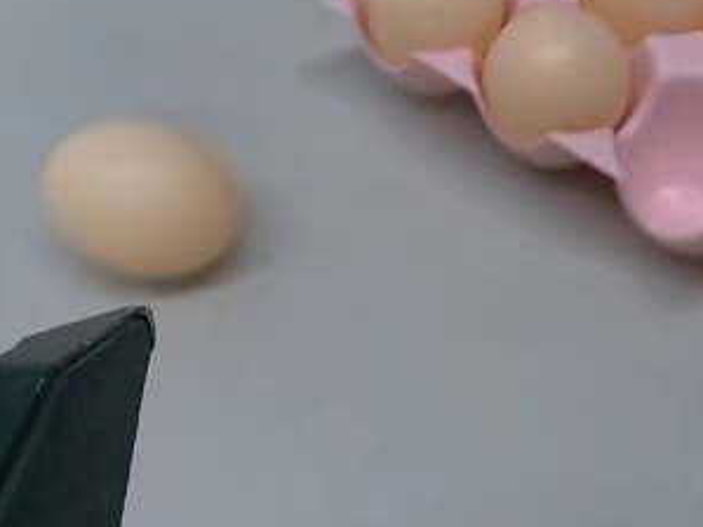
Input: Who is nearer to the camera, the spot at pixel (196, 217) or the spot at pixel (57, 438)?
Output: spot at pixel (57, 438)
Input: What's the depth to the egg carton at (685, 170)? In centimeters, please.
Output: 24.8
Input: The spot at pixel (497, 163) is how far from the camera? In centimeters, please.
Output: 26.4
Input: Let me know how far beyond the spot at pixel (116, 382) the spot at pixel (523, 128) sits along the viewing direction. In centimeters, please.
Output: 14.5
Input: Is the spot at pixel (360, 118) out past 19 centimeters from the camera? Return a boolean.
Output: True
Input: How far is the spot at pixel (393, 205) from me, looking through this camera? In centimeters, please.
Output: 25.3
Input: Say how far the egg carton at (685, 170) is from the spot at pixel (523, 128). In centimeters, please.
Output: 4.9
